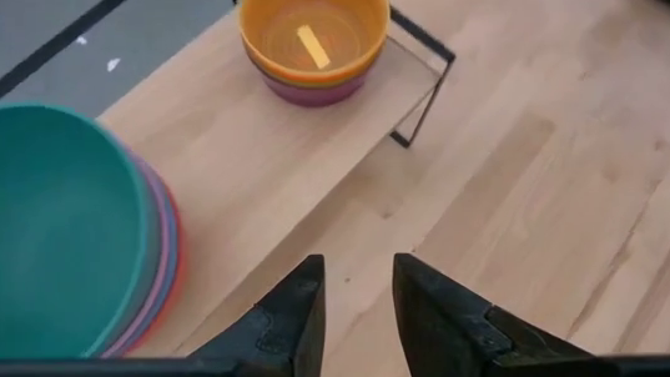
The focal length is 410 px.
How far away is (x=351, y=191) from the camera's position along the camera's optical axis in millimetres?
490

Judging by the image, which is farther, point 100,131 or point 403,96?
point 403,96

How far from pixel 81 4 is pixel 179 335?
175.8 cm

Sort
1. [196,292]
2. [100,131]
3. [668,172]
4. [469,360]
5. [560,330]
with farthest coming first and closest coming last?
1. [668,172]
2. [560,330]
3. [196,292]
4. [100,131]
5. [469,360]

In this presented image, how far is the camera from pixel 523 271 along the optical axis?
0.468 metres

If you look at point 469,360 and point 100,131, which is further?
point 100,131

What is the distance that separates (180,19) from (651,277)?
1637 mm

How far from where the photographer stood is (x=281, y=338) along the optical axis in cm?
6.0

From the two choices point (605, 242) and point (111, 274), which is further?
point (605, 242)

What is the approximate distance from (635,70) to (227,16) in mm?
553

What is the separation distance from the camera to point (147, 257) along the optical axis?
0.630ft

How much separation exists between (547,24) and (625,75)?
0.128 meters

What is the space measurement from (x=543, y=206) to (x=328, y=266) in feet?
0.897

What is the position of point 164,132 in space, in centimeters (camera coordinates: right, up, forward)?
(-14.7, 4.8, 34.5)

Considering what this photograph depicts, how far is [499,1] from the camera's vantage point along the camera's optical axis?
601 mm

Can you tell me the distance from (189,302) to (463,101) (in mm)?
422

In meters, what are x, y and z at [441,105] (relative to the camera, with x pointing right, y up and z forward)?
(0.139, 0.109, 0.537)

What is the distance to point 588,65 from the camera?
1.870 feet

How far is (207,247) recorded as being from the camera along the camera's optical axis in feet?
1.023

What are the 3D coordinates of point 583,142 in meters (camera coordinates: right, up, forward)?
(0.322, 0.059, 0.529)

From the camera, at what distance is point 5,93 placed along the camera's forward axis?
142.7cm

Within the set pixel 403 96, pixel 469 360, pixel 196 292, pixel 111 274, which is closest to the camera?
pixel 469 360

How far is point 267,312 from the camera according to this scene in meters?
0.068
